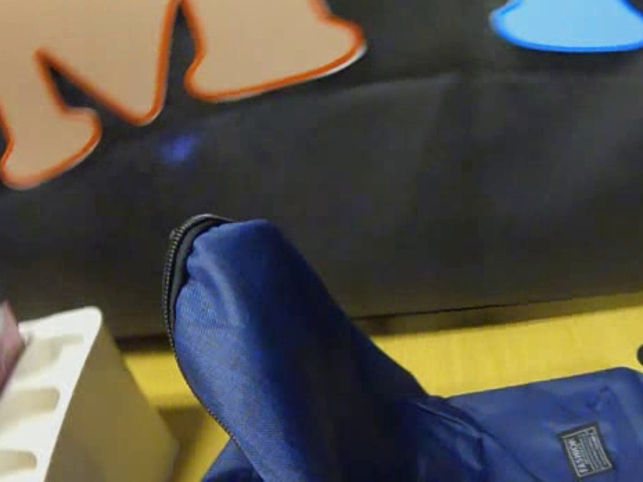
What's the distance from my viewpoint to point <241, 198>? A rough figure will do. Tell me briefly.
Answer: Close to 367 millimetres.
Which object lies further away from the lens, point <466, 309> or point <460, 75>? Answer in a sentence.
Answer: I'd go with point <466, 309>.
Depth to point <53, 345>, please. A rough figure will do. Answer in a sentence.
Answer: The depth is 315 millimetres.
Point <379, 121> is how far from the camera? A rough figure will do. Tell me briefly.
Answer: Approximately 329 millimetres.
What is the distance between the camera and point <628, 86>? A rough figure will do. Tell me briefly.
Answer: Looks like 289 millimetres.
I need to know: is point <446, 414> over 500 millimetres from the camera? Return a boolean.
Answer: False
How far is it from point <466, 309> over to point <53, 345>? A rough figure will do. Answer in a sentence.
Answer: That's roughly 403 millimetres.
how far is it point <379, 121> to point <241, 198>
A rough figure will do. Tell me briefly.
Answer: Approximately 131 millimetres.
